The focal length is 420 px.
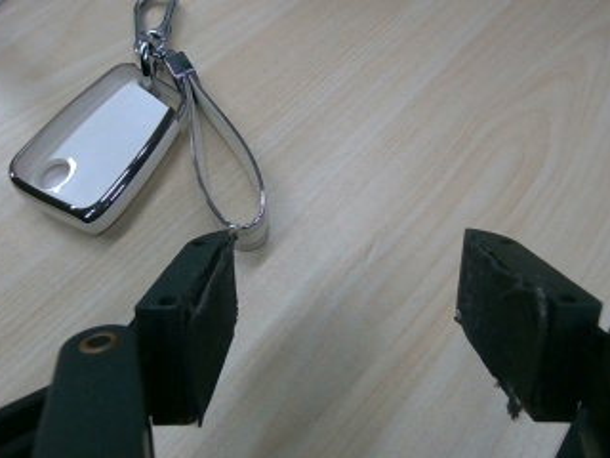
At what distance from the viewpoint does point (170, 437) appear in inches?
4.64

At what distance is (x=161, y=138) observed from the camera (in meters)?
0.15

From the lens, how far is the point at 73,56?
0.623 ft

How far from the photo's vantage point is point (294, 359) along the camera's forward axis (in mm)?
128

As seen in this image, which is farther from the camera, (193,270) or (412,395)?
(412,395)

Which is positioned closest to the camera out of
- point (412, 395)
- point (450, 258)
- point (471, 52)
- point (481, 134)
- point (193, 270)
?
point (193, 270)

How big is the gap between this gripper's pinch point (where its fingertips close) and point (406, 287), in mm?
36

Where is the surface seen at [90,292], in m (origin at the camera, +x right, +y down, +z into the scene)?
(-0.071, 0.021, 0.138)

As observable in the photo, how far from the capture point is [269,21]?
0.666 ft

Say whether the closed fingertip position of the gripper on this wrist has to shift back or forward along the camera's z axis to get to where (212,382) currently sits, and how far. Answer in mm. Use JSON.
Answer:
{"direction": "back", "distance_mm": 33}

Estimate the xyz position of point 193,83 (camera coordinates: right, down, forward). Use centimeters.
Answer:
(-4.3, -5.7, 16.2)

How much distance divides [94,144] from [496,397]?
0.517 feet

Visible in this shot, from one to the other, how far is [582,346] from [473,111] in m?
0.14

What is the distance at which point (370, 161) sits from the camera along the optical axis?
164 millimetres

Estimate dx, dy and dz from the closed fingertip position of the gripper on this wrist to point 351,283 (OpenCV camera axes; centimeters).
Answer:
(0.3, 1.1, 2.7)

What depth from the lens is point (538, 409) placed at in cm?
6.9

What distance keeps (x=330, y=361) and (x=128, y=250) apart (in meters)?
0.08

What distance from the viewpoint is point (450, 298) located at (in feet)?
0.45

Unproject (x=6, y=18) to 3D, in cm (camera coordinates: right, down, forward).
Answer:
(-14.3, -10.1, 20.1)

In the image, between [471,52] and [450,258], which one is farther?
[471,52]

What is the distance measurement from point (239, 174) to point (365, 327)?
0.07 meters

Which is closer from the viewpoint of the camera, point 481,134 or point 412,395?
point 412,395

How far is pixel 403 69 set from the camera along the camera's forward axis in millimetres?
189

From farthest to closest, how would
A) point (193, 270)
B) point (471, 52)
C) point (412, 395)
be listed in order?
1. point (471, 52)
2. point (412, 395)
3. point (193, 270)

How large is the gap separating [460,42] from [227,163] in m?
0.13

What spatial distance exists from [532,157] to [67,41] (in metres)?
0.21

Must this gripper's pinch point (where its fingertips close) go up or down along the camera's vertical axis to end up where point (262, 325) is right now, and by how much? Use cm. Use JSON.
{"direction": "down", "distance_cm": 2.3}
